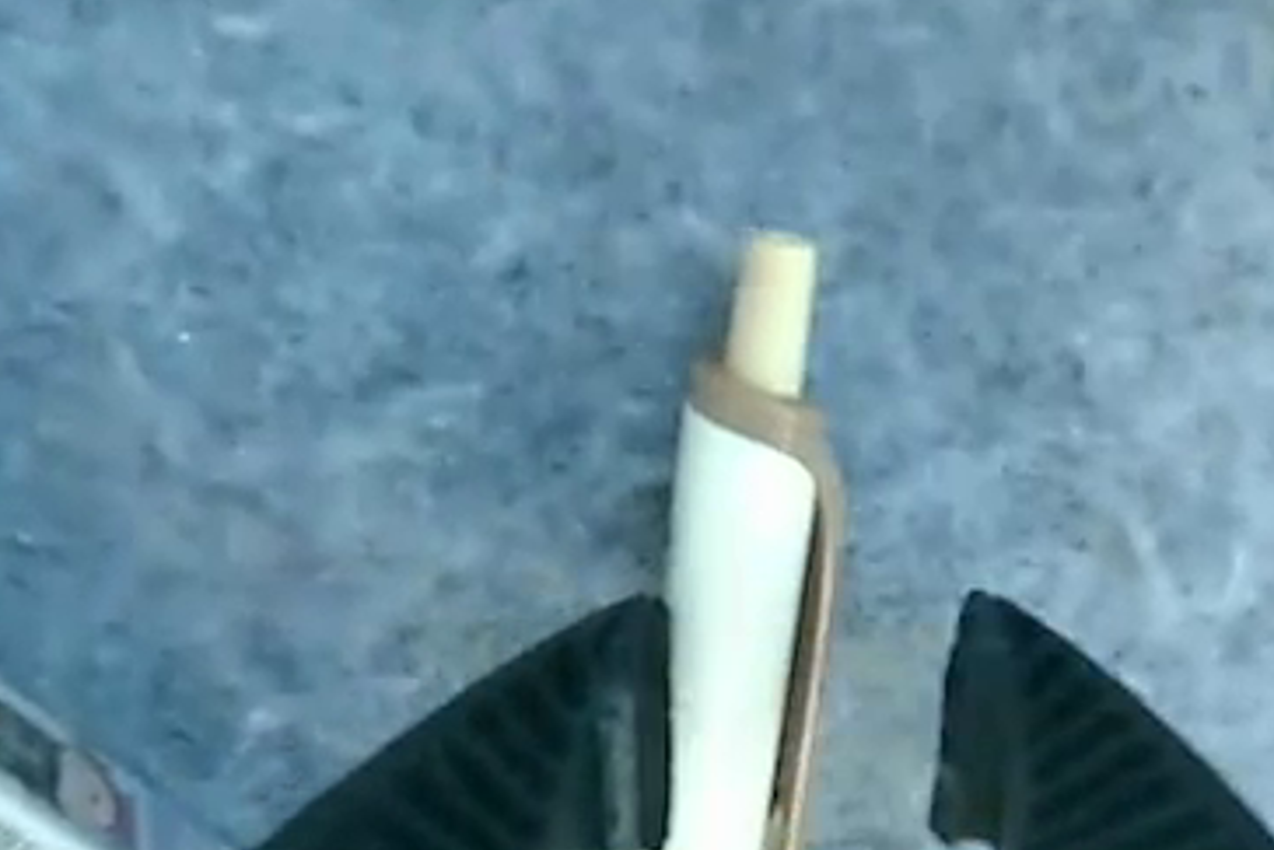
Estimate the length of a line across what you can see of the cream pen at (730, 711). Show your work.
Actual size ≈ 1.1 cm
Edges: (671, 704), (814, 721)
Size in pixels = √((814 − 671)² + (721 − 704)²) = 144 px
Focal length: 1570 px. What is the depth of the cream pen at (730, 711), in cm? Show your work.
Distance from the camera = focal length × actual size / size in pixels = 1570 × 1.1 / 144 = 12.0 cm
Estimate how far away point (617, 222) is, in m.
0.119
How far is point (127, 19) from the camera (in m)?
0.114
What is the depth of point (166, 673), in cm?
12.9
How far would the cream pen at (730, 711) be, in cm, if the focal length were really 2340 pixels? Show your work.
Distance from the camera = focal length × actual size / size in pixels = 2340 × 1.1 / 144 = 17.9 cm
